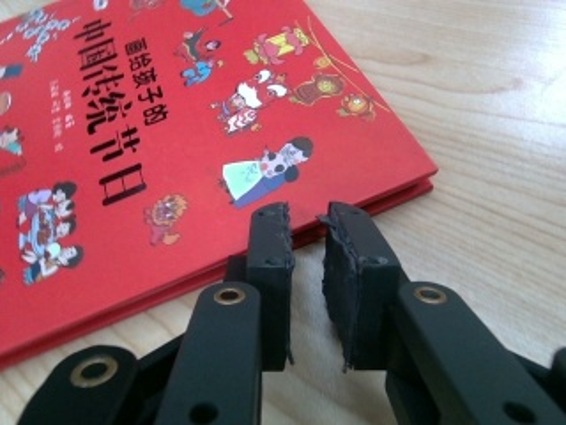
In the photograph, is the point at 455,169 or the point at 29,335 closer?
the point at 29,335

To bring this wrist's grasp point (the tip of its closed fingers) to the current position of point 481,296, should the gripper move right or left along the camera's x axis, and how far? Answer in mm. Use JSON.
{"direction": "right", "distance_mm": 46}

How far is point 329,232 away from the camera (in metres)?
0.086

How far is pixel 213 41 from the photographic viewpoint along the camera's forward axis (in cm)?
15.5

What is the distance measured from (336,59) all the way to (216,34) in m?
0.057

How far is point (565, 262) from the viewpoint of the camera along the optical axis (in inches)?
4.09

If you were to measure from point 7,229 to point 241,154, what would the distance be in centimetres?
7.0

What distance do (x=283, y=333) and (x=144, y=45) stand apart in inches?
5.64

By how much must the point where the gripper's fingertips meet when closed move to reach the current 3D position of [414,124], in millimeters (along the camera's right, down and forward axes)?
(39, -37, 22)

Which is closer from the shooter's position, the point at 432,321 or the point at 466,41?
the point at 432,321

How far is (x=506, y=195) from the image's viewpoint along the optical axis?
11.6 cm

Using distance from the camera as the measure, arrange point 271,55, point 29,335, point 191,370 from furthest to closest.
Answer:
point 271,55 > point 29,335 > point 191,370

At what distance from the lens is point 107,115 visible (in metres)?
0.135

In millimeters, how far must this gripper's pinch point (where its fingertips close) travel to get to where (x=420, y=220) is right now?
35

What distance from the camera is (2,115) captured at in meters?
0.149

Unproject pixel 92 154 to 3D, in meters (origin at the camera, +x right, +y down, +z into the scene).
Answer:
(-0.061, -0.018, 0.122)

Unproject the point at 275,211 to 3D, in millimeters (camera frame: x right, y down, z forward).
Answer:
(-2, 0, 89)

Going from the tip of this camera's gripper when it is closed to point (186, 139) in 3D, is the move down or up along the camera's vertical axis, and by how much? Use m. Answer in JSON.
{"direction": "up", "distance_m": 0.029}

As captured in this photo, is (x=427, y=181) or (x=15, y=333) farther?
(x=427, y=181)

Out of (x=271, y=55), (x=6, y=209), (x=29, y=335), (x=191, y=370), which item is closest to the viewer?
(x=191, y=370)

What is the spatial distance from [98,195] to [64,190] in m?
0.013

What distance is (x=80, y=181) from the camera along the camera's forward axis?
114 mm

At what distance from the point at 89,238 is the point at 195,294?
3.2cm

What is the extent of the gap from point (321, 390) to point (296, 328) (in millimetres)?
17

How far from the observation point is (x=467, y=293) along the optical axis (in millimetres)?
104

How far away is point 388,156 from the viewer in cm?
10.0

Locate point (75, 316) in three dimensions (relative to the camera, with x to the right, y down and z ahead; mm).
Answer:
(-49, 24, 89)
